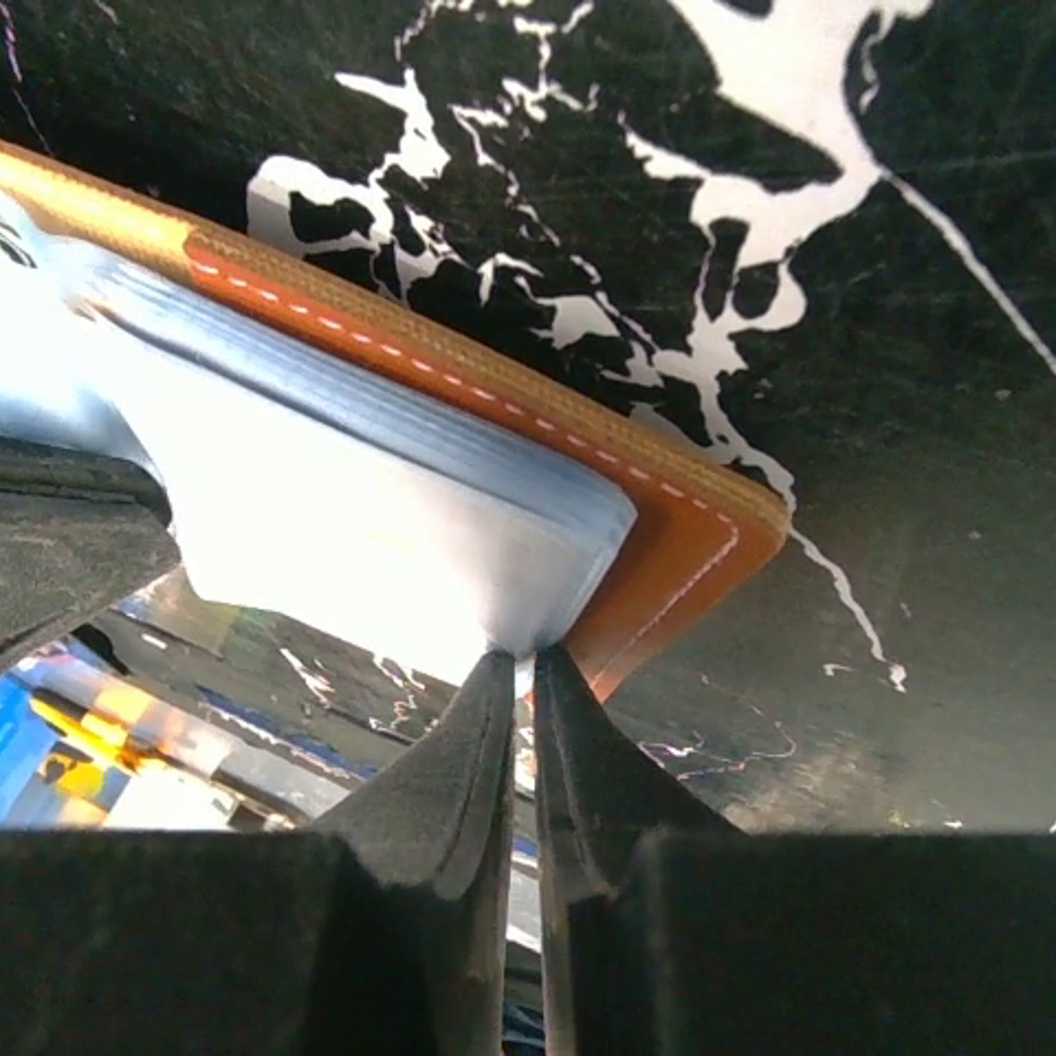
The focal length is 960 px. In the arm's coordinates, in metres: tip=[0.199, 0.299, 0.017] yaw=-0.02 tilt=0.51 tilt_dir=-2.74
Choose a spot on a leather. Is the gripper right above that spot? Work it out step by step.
Leather: at (711, 518)
Spot straight below the gripper: (541, 627)
Error right in the picture ≈ 0.020 m
Error up in the picture ≈ 0.061 m
Picture right, in the arm's axes = (cos(yaw), sin(yaw)) = (cos(-0.02), sin(-0.02)) = (1.000, -0.020)
Picture up, in the arm's axes = (-sin(yaw), cos(yaw)) = (0.020, 1.000)
Move = error right * picture right + error up * picture up = 0.020 * (1.000, -0.020) + 0.061 * (0.020, 1.000) = (0.021, 0.061) m
New position = tip + move = (0.199, 0.299) + (0.021, 0.061) = (0.220, 0.360) m
Distance to move = sqrt(0.021^2 + 0.061^2) = 0.065 m
Lined up (within 0.02 m)? 0.065 >= 0.02, so no
